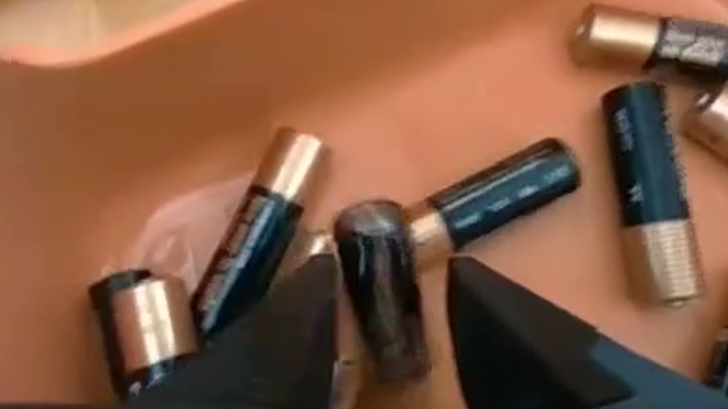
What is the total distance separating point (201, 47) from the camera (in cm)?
10.7

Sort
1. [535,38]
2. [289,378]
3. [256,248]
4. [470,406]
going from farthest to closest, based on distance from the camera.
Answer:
[535,38] → [256,248] → [470,406] → [289,378]

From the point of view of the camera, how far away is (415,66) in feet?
0.47

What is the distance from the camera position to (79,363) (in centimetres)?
12.4

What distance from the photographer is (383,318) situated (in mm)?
127

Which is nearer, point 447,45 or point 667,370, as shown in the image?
point 667,370

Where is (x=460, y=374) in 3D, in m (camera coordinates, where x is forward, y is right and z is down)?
(0.100, 0.015, 0.027)

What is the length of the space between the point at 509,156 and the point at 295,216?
0.05 meters

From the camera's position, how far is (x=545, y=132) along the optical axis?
146 mm

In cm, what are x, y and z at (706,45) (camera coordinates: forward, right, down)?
(13.7, 7.7, -3.6)

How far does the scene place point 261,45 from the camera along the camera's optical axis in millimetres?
114

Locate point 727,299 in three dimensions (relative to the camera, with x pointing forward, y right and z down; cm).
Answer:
(13.7, 8.0, 2.1)

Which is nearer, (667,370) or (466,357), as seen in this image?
(667,370)

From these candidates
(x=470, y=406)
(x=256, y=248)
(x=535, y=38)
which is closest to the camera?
(x=470, y=406)

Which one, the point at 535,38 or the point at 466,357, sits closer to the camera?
the point at 466,357

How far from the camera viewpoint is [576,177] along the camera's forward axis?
0.449 ft

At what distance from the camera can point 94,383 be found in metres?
0.13

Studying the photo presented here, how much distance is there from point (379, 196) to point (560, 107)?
0.159 feet

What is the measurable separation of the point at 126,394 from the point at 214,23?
0.07 meters

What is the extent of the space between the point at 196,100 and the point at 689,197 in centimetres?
11.3

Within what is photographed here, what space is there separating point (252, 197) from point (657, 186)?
0.09 m

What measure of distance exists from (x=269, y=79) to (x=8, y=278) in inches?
2.40

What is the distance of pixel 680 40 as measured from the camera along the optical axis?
13.7 centimetres
